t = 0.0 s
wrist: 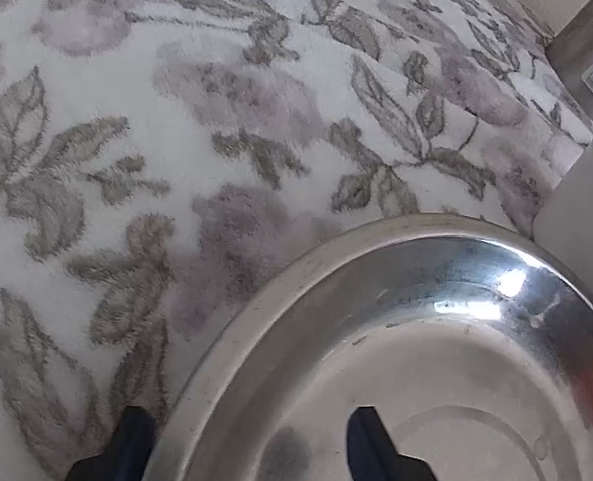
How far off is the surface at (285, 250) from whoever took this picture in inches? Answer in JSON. {"estimate_in": 6.5}
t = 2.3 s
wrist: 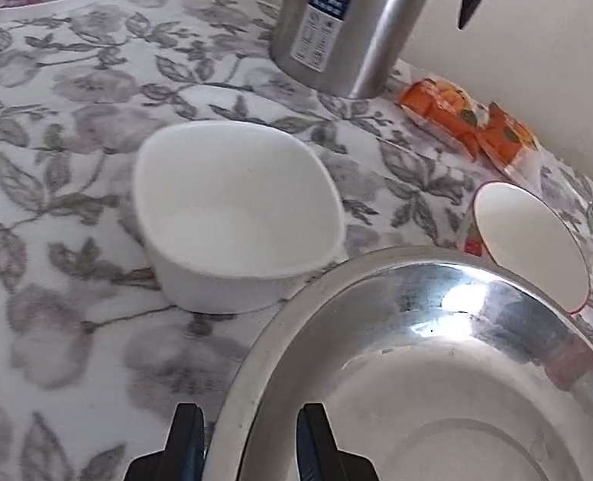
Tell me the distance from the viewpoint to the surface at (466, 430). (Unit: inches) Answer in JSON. {"estimate_in": 6.8}
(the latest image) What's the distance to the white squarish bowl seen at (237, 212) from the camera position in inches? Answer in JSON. {"estimate_in": 12.4}
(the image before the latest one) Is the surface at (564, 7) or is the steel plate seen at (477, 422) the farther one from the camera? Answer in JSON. {"estimate": "surface at (564, 7)"}
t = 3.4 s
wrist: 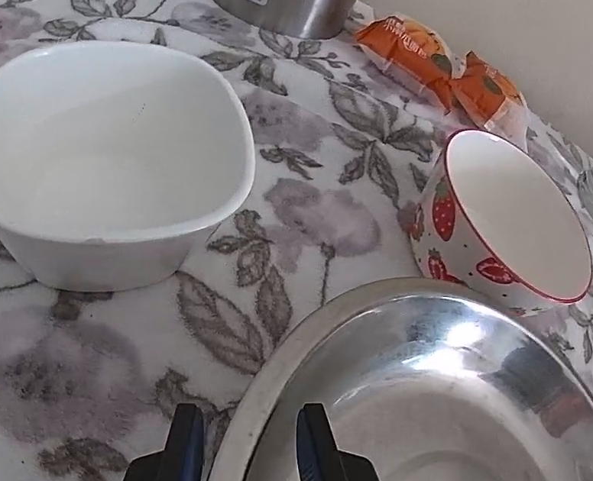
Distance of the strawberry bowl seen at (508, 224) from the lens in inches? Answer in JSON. {"estimate_in": 11.6}
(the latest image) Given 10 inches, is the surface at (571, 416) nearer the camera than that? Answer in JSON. {"estimate": true}
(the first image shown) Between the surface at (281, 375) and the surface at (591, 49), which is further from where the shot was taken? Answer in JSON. {"estimate": "surface at (591, 49)"}
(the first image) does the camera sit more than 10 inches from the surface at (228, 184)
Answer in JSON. {"estimate": false}
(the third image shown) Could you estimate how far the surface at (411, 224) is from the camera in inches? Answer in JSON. {"estimate_in": 10.7}
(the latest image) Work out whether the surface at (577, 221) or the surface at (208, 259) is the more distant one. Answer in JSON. {"estimate": "surface at (577, 221)"}
